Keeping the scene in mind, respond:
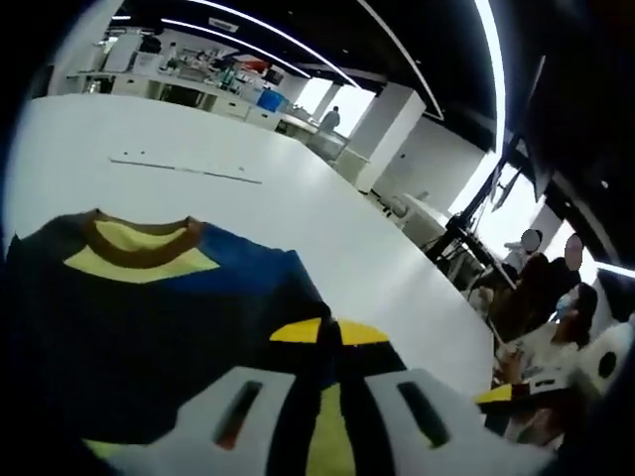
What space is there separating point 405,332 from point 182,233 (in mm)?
284

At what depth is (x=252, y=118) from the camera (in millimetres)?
1904

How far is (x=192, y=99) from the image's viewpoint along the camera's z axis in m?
2.071

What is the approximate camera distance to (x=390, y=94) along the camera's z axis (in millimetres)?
3566

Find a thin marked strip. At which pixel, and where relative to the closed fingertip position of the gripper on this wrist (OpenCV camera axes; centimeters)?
(187, 170), offset (-21.9, -15.3, 14.3)

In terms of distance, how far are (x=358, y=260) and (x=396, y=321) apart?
0.386 feet

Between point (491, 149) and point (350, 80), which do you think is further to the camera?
point (350, 80)

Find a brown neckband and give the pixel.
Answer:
[139,243]

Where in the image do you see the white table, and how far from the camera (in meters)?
[327,238], 0.336 meters

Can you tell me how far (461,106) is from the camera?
2.896 meters

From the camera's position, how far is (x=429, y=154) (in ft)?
13.582

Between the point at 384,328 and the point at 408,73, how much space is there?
442.7cm

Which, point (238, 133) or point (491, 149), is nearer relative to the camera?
point (238, 133)

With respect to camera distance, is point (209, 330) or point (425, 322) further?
point (425, 322)

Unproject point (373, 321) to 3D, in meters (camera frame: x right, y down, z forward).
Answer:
(0.055, 0.103, 0.229)

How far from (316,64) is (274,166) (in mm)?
6598

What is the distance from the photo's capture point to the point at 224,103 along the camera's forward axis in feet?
5.325

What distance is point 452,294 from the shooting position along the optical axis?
452mm

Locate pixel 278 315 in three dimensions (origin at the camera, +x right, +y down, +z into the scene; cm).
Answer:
(-4.1, 6.9, 16.5)

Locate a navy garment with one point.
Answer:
(149, 327)

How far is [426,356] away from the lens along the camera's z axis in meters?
0.217
